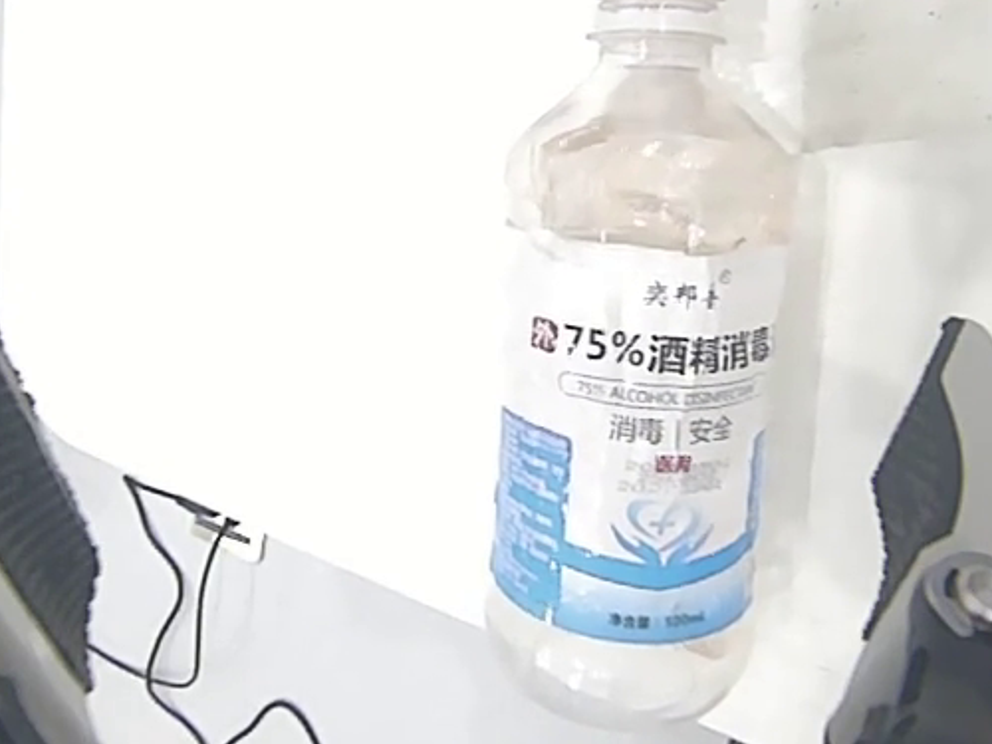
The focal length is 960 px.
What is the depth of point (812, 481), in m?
0.250
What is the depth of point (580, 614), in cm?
21.6
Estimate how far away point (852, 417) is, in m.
0.243
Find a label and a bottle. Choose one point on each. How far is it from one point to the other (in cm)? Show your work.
Label: at (641, 362), depth ≈ 20.2 cm
Bottle: at (649, 203), depth ≈ 19.7 cm
Offset across the image ≈ 3.3 cm
Depth offset = 20.2 − 19.7 = 0.5 cm
Straight-line distance = √(offset across the image² + depth offset²) = √(3.3² + 0.5²) = 3.3 cm
